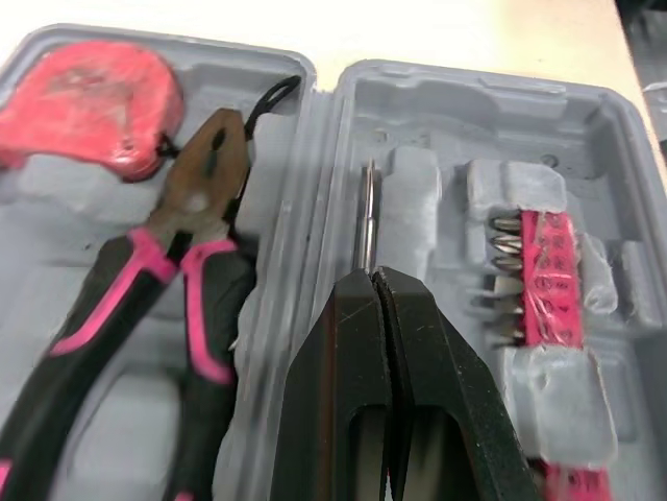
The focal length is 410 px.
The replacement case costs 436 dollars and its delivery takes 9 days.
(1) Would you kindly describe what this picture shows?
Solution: A black gripper is positioned over an open grey plastic case holding various hand tools and accessories.
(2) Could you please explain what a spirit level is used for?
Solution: A spirit level is used to check whether a surface is perfectly horizontal or vertical.
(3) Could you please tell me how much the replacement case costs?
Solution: The replacement case costs 436 dollars.
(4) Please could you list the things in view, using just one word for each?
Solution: Pliers, bits, case, gripper, table
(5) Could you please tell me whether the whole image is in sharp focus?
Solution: No, the image looks somewhat soft and blurry in places.
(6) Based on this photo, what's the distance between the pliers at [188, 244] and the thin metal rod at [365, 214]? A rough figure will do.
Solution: 58 mm
